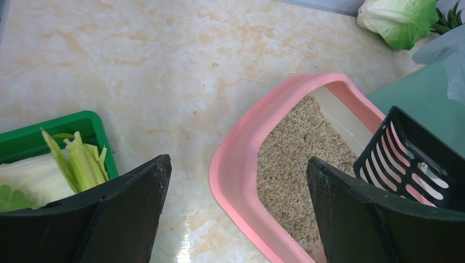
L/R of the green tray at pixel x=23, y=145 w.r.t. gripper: left
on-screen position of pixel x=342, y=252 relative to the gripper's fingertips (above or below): below
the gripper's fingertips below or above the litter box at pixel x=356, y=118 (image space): below
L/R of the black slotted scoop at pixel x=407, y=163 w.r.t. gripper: right
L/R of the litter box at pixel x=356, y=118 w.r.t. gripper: right
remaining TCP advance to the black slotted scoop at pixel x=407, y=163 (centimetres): 5.4
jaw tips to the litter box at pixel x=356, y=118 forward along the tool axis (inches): 8.2
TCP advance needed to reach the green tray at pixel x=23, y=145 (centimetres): 11.3
